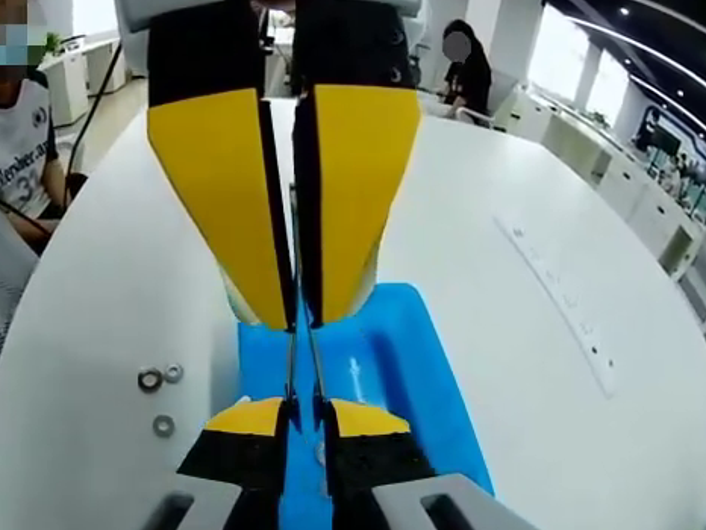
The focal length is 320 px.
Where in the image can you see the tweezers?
[317, 368]

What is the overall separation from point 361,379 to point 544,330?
21.4cm

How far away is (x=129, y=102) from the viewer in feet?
8.102

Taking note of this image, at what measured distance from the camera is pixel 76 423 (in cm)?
13.3

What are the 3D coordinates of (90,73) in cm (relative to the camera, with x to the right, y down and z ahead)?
(-301.1, -228.5, 227.8)

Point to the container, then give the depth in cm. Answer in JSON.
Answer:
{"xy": [406, 371], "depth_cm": 21.5}

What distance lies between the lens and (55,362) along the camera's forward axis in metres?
0.154

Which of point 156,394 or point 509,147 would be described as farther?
point 509,147

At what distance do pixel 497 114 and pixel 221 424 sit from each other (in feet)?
7.584

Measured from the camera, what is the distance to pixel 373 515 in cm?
4.9

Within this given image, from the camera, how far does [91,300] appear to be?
202 mm

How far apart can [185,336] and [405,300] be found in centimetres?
16.2

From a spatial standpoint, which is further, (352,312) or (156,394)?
(156,394)

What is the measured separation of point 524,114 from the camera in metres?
2.613

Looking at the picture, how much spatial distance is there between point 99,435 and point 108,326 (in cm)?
9.1

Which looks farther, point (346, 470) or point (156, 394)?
point (156, 394)

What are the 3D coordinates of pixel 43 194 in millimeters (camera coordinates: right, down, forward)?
(-789, -179, 516)

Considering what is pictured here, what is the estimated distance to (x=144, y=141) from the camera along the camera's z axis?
0.409m

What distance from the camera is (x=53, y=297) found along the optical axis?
18.9 centimetres
